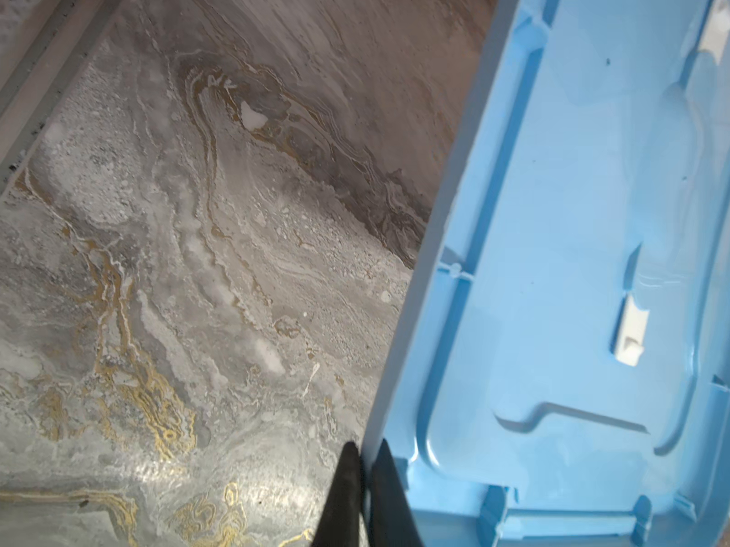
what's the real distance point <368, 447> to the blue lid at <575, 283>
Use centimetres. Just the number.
10.1
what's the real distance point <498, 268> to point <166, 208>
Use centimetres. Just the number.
22.8
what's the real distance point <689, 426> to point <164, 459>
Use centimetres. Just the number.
32.9
